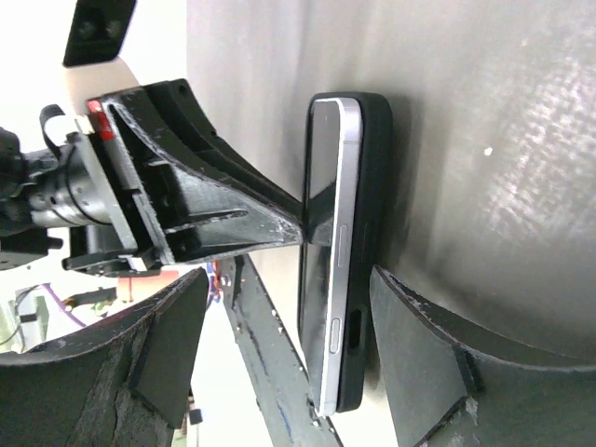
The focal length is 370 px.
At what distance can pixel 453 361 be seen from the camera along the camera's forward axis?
7.1 centimetres

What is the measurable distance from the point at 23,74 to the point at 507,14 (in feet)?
2.108

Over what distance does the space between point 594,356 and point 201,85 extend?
488 mm

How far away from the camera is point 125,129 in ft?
0.613

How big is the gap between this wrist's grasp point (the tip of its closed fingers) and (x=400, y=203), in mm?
55

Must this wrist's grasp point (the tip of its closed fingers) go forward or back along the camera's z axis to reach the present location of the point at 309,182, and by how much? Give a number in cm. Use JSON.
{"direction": "forward", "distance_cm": 3.9}

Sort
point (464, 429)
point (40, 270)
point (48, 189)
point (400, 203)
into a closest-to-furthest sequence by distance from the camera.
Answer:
point (464, 429) → point (400, 203) → point (48, 189) → point (40, 270)

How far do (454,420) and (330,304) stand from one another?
0.079 meters

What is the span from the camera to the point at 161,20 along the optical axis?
0.554 m

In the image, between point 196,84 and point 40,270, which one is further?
point 196,84

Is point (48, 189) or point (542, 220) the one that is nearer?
point (542, 220)

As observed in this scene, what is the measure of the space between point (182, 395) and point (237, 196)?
0.111 m

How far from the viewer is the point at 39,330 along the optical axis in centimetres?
73.5

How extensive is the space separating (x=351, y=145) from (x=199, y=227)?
0.394ft

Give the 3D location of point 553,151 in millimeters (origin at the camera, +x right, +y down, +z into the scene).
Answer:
(68, -20, 96)

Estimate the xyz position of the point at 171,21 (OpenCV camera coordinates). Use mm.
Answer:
(-195, -317, 559)

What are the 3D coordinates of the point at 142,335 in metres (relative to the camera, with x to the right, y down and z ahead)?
(-0.036, 0.025, 0.083)

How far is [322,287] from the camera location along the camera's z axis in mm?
157

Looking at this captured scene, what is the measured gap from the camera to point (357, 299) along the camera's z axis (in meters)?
0.149

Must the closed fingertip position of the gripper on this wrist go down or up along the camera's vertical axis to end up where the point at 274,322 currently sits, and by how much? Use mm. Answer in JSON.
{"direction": "down", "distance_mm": 59}

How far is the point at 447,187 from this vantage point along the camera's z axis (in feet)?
0.423

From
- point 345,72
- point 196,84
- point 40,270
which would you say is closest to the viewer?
point 345,72

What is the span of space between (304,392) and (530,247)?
0.661ft

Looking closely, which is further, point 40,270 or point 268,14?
point 40,270

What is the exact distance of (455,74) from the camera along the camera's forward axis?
121mm

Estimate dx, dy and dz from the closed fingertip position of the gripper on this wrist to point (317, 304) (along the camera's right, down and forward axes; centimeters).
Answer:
(1.3, 1.6, 2.1)

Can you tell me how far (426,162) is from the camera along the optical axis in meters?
0.137
